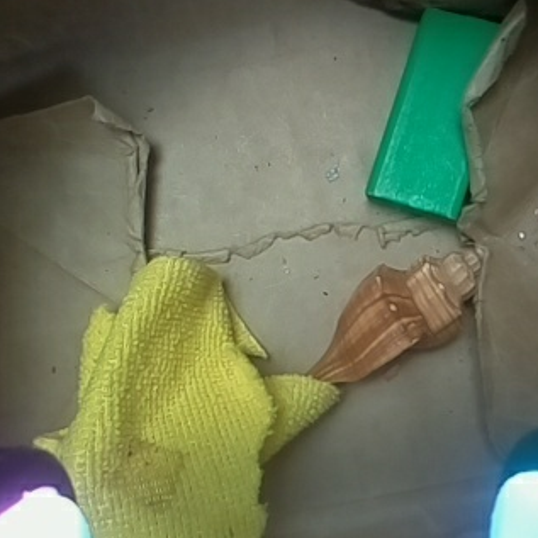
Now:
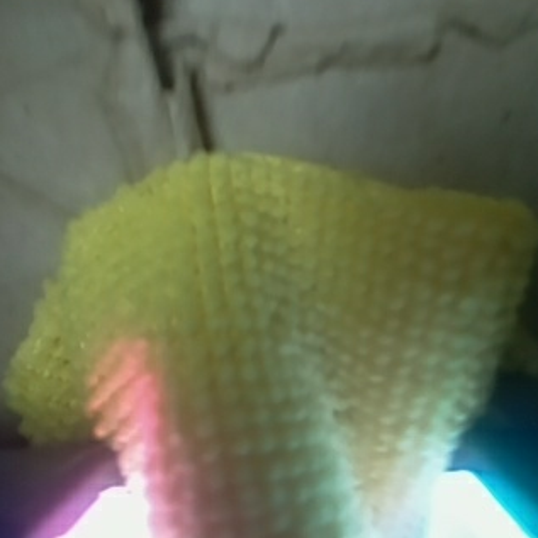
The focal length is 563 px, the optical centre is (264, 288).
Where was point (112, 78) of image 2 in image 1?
[134, 264]
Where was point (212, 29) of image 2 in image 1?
[165, 251]
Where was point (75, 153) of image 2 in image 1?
[120, 285]
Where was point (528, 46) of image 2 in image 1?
[256, 260]
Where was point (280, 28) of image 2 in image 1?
[185, 252]
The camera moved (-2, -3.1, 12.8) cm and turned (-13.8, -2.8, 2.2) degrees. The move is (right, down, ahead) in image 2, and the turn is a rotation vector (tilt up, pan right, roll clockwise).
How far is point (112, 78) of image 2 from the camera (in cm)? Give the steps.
Same point in image 1: (134, 264)
Lens distortion: small
Corrected for the turn = (134, 264) rotated by (13.8, 2.8, -2.2) degrees = (155, 130)
Parallax in y = 130 - 78 = 52 px
Pixels from centre = 130 - 288 = -158 px
Depth = (focal length * move down - pixels from centre * move ahead) / parallax = (563 * (-3.1) - (-158) * 12.8) / 52 = (-1745.3 - (-2022.4)) / 52 = 277.1 / 52 = 5.3 cm
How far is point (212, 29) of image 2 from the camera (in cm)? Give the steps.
Same point in image 1: (165, 251)
Lens distortion: small
Corrected for the turn = (165, 251) rotated by (13.8, 2.8, -2.2) degrees = (185, 114)
Parallax in y = 114 - 29 = 85 px
Pixels from centre = 114 - 288 = -174 px
Depth = (focal length * move down - pixels from centre * move ahead) / parallax = (563 * (-3.1) - (-174) * 12.8) / 85 = (-1745.3 - (-2227.2)) / 85 = 481.9 / 85 = 5.7 cm
